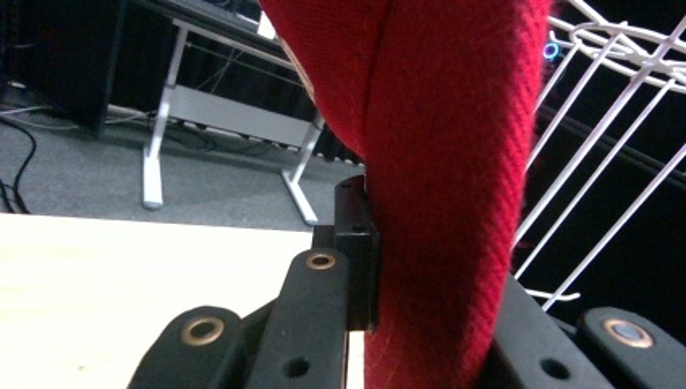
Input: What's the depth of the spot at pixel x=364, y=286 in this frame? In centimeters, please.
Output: about 8.4cm
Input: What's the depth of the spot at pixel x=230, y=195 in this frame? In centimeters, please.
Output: about 169.0cm
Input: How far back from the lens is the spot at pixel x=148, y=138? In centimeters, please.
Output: about 177.8cm
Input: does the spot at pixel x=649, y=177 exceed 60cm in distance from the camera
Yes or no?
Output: yes
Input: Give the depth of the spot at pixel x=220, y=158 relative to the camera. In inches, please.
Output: about 76.5in
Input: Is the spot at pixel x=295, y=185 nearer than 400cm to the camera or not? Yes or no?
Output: yes
